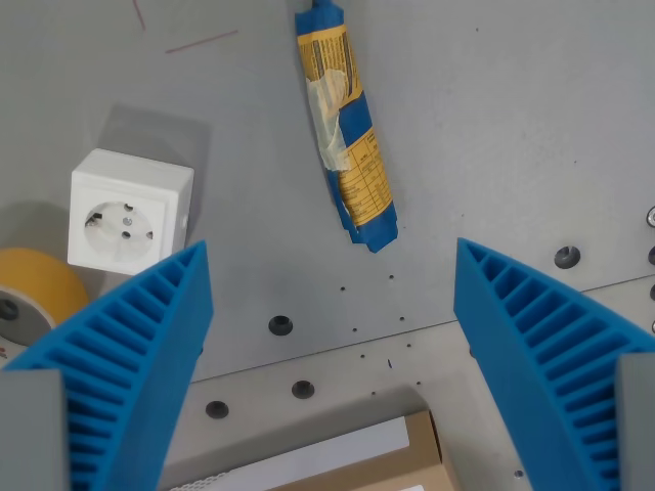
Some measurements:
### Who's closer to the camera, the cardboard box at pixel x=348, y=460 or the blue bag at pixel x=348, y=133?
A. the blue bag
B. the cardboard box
A

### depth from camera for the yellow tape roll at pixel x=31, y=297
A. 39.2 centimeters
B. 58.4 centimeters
A

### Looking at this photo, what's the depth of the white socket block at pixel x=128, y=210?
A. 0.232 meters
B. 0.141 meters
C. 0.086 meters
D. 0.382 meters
D

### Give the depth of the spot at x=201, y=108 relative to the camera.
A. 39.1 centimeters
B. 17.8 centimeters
A

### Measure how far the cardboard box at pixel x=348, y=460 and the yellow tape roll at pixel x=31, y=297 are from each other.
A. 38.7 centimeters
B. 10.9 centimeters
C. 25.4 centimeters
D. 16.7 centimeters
C

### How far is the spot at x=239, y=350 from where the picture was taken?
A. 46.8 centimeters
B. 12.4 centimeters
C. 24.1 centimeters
A

